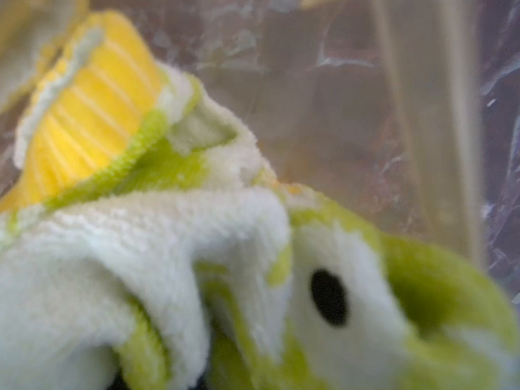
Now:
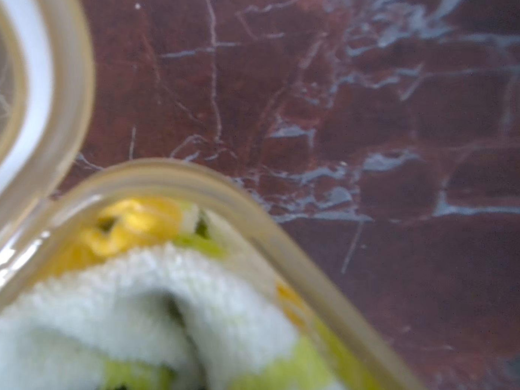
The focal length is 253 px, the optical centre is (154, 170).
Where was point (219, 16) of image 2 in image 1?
out of view
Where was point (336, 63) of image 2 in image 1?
out of view
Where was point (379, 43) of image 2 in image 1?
out of view
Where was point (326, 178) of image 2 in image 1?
[235, 17]
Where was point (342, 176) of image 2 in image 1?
[250, 16]
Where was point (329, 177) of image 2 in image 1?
[238, 16]
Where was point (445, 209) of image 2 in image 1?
[324, 60]
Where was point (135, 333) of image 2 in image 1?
moved
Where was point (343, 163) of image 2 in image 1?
[252, 0]
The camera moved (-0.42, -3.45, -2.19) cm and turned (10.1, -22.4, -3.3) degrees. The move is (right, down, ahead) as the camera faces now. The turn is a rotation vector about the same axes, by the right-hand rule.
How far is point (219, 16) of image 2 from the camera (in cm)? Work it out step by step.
Same point in image 1: out of view, so can't triangulate
Depth by eye ≈ 9.2 cm
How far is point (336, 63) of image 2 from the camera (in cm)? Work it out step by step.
Same point in image 1: out of view, so can't triangulate
Depth by eye ≈ 9.0 cm
